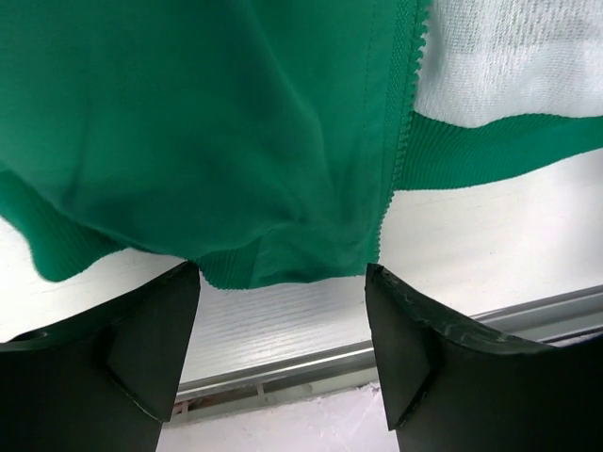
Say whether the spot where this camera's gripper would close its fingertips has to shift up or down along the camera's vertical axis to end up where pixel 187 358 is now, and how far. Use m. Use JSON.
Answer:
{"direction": "down", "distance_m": 0.053}

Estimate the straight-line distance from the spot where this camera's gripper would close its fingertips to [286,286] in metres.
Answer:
0.03

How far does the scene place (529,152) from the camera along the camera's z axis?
0.462 feet

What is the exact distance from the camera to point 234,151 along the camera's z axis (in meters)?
0.10

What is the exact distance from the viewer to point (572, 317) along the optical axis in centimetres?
25.4

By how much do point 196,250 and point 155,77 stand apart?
5.7 centimetres

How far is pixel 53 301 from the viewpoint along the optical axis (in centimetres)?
15.9

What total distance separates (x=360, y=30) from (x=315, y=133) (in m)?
0.03

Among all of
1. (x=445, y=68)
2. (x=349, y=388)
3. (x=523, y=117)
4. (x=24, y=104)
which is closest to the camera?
(x=24, y=104)

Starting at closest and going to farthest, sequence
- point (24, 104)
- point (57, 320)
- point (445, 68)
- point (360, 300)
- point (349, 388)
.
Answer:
point (24, 104)
point (445, 68)
point (57, 320)
point (360, 300)
point (349, 388)

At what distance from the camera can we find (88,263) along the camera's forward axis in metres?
0.13

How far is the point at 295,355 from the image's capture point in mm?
216

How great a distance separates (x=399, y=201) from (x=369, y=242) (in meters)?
0.02

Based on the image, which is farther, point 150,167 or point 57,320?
point 57,320

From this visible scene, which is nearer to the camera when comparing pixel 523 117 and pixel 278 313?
pixel 523 117

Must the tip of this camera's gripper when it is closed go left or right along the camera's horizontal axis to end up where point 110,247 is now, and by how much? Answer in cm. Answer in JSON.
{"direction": "left", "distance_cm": 5.7}

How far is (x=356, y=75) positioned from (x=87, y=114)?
70 mm

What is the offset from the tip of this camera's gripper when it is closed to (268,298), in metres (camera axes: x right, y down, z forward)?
(-0.008, 0.017, 0.033)

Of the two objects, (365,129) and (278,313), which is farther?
(278,313)

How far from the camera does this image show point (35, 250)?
121 mm

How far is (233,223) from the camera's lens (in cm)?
11.8

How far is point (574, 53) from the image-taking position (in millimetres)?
106

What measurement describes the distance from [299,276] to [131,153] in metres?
0.10

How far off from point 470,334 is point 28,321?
0.18 metres

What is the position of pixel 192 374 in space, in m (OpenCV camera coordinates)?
(-0.058, 0.082, 0.209)

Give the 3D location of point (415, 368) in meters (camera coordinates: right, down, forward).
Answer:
(0.028, 0.032, 0.085)

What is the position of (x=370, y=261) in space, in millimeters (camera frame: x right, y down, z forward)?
(36, 15, 174)
